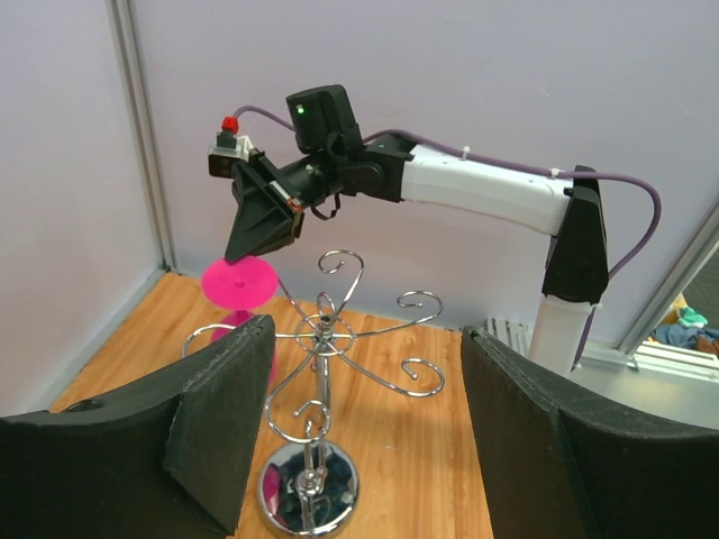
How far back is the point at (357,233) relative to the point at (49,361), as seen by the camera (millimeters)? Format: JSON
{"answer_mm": 184}
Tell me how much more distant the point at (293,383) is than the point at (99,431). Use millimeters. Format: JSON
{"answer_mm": 714}
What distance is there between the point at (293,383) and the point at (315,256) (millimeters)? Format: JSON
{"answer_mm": 286}
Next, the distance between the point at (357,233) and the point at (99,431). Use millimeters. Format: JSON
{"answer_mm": 838}
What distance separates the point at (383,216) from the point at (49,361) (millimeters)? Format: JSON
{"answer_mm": 620}
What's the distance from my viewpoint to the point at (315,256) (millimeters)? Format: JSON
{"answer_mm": 939}
